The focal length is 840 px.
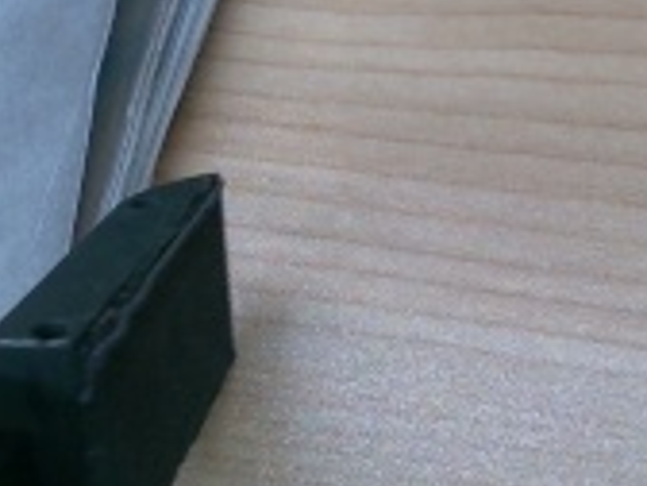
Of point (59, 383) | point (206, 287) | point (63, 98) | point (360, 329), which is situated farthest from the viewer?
point (63, 98)

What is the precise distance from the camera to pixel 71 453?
0.216 feet

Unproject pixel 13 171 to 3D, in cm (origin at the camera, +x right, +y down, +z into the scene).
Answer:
(-4.2, -1.0, 12.1)

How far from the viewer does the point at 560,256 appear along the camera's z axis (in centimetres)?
10.6

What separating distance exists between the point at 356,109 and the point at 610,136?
1.41 inches

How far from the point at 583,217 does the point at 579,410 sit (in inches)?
1.00

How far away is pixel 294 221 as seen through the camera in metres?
0.112

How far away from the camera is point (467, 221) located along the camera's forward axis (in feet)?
0.359

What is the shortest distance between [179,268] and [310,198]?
0.123 ft

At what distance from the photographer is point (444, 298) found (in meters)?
0.105

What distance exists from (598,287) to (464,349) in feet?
0.062

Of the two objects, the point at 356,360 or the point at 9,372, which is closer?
the point at 9,372

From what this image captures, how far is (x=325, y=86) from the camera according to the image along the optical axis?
0.121 meters

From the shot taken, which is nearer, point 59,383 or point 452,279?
point 59,383

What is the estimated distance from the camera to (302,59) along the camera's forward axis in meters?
0.123

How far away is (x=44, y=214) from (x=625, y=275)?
77mm

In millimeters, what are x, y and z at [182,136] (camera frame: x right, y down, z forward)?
(-19, -15, 120)

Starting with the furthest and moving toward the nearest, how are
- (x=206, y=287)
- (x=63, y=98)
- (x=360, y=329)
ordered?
(x=63, y=98), (x=360, y=329), (x=206, y=287)

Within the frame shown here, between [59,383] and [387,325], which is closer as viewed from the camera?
[59,383]

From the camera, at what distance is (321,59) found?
0.403 feet

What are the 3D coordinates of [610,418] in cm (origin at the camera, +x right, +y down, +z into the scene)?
(3.4, 2.1, 9.6)

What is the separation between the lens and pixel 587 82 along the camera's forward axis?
4.56 inches
